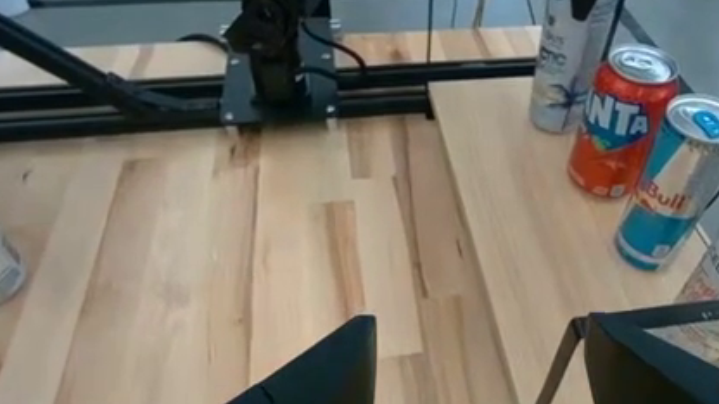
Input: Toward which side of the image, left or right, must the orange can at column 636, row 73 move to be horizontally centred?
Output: left
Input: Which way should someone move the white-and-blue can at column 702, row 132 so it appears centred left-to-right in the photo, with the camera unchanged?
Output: left
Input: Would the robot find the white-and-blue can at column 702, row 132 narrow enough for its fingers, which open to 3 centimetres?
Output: no
